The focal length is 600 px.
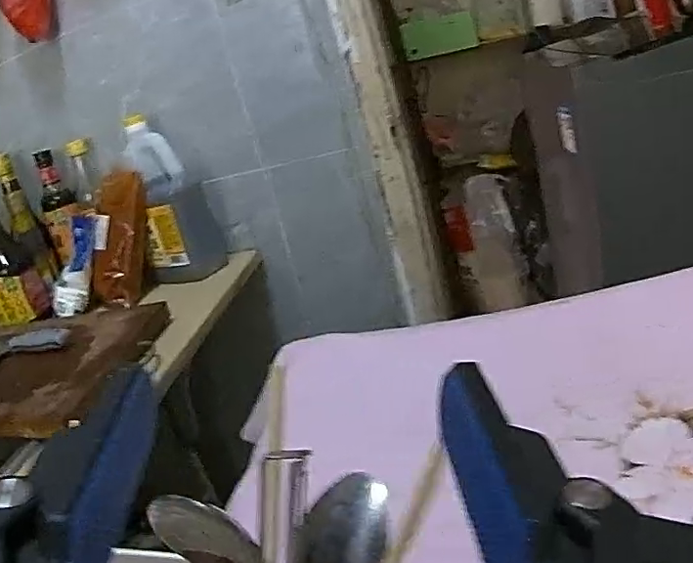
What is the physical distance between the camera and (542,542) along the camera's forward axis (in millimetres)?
79

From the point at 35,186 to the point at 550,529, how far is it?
3.396 ft

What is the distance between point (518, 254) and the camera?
5.972 feet

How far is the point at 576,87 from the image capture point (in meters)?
1.086

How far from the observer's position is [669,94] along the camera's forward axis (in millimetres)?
1067

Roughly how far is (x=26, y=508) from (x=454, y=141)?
2018 mm

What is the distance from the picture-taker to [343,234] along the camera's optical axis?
2.965ft

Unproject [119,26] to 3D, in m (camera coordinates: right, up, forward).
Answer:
(-0.341, 0.384, 0.806)

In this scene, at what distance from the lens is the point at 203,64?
2.683ft

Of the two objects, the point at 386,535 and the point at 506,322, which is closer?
the point at 386,535

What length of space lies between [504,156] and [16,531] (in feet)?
6.594

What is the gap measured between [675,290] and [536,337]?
14.2 centimetres

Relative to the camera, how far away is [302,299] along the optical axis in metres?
0.953

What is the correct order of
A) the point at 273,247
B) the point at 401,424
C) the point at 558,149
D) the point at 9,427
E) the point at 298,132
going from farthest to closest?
the point at 558,149
the point at 273,247
the point at 298,132
the point at 9,427
the point at 401,424

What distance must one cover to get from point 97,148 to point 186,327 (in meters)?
0.386

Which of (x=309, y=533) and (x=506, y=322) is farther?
(x=506, y=322)

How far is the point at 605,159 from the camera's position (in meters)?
1.134

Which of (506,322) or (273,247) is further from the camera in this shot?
(273,247)

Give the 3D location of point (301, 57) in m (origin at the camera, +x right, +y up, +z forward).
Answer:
(-0.060, 0.314, 0.802)

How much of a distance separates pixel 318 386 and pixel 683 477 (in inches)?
12.11

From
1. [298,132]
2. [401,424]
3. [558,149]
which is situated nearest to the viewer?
[401,424]

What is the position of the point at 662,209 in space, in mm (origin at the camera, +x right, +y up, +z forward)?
(683, 138, 1161)

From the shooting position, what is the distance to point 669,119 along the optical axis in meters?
1.085
